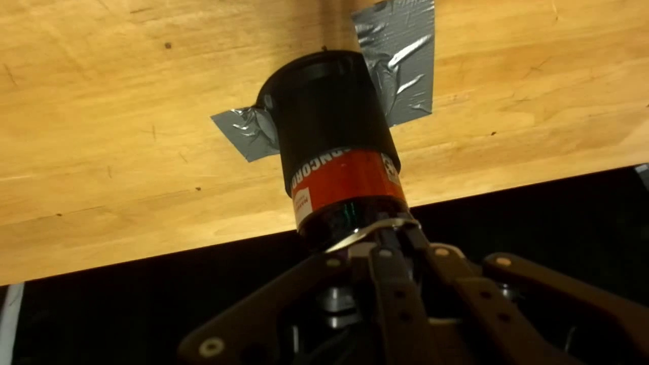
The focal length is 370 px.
**Question:** Distance from the orange label at (x=350, y=175) to the spot at (x=561, y=29)? A rough figure will do.
**Answer:** The spot at (x=561, y=29) and the orange label at (x=350, y=175) sit about 19 cm from each other.

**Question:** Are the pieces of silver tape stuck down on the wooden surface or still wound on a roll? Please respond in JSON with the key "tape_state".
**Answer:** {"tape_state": "stuck down"}

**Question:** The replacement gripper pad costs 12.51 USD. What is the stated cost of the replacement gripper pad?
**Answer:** 12.51 USD

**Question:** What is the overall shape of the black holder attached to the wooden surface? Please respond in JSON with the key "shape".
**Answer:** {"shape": "cylindrical"}

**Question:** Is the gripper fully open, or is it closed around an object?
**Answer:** The gripper appears to be closed around the object with the red label.

**Question:** Estimate how far from the lens the orange label at (x=350, y=175) is. A rough figure will do.
**Answer:** Along the camera's viewing axis, the orange label at (x=350, y=175) is 21 cm out.

